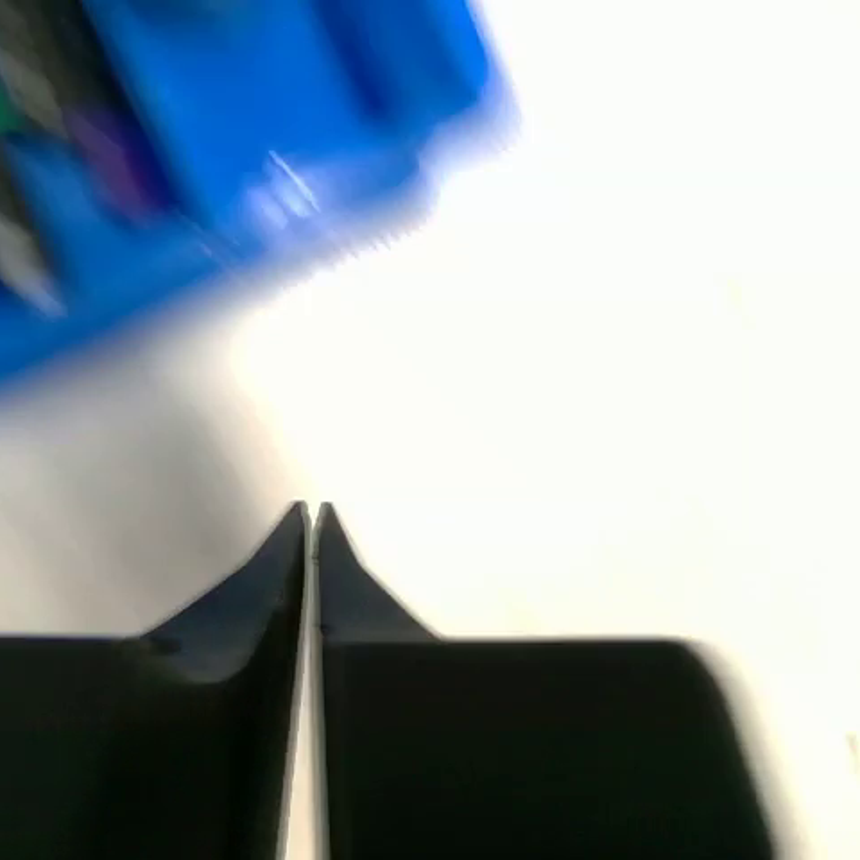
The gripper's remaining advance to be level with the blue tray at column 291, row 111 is 17.6 cm.
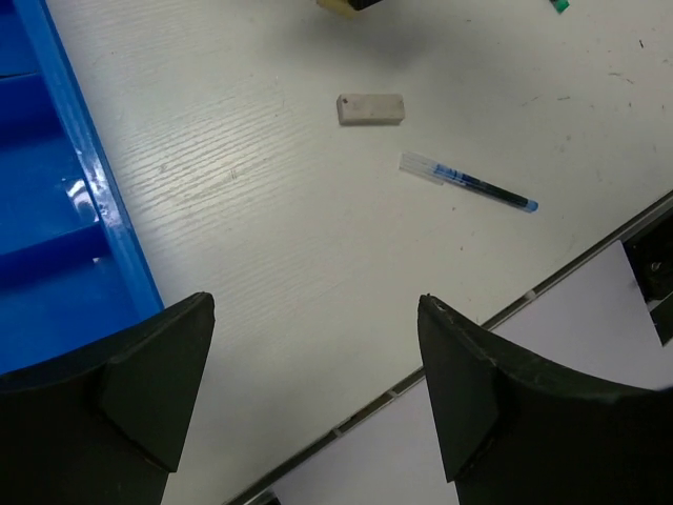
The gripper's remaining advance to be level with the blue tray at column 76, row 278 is 7.2 cm.
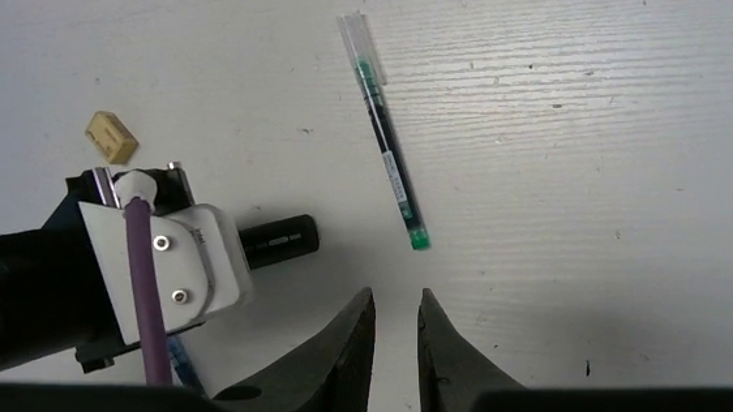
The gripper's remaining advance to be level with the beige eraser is 20.1 cm.
